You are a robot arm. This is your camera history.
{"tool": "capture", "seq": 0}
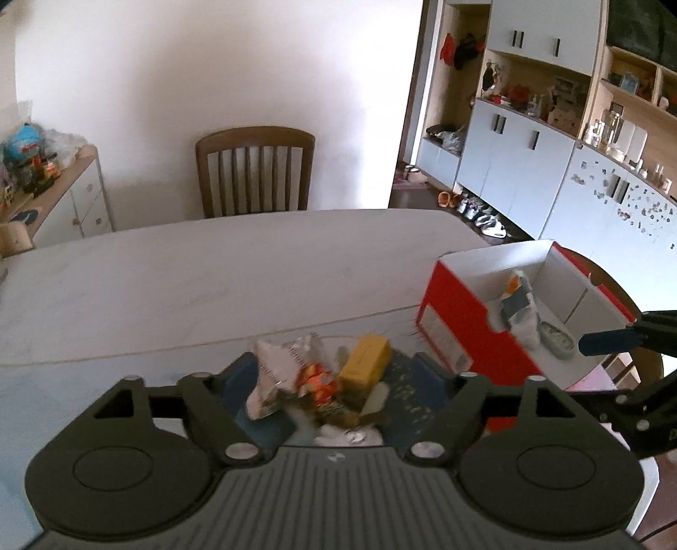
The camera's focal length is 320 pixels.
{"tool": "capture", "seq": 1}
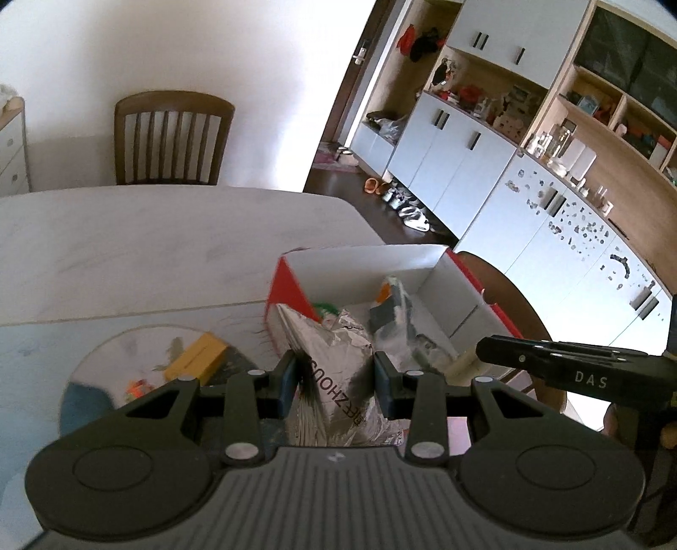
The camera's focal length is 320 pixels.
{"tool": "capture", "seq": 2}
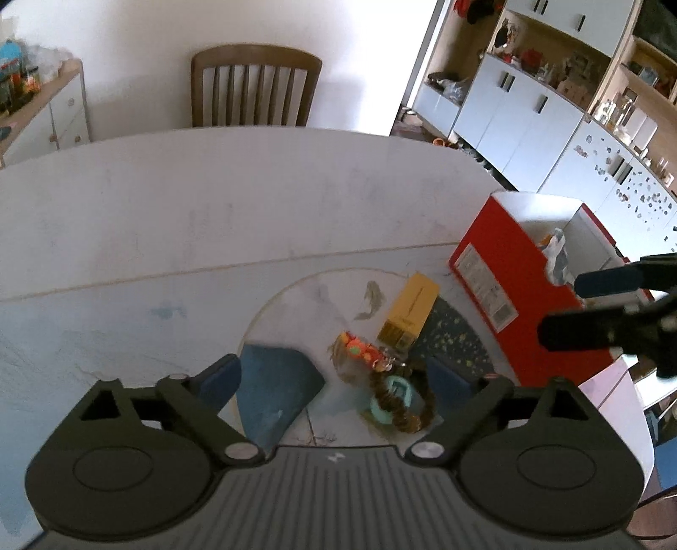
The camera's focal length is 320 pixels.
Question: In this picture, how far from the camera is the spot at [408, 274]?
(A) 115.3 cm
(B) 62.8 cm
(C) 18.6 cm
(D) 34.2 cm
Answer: D

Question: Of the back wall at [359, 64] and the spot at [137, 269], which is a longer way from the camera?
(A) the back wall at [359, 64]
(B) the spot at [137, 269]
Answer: A

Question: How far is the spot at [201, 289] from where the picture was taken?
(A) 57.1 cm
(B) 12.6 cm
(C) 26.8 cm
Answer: C

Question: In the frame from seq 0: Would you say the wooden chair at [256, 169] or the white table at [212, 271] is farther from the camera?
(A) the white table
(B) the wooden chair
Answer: B

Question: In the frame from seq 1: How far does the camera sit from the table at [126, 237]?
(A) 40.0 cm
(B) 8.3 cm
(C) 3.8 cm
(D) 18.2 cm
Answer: A

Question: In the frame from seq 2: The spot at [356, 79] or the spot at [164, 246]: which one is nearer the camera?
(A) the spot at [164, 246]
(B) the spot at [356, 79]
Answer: A

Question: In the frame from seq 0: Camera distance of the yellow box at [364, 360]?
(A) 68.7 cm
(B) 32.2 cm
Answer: B

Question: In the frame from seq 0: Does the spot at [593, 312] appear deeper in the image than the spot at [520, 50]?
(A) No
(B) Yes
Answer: A

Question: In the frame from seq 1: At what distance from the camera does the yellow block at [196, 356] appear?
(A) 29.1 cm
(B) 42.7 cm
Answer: A

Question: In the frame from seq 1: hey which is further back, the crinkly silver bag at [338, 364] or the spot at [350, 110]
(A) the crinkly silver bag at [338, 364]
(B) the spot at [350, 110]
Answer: B

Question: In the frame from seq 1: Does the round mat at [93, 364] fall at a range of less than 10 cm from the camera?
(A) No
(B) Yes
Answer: A

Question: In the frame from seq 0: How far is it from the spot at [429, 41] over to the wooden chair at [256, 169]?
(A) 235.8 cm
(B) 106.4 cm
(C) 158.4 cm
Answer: A

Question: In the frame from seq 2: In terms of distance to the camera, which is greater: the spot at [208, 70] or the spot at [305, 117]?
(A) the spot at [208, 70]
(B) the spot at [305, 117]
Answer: B

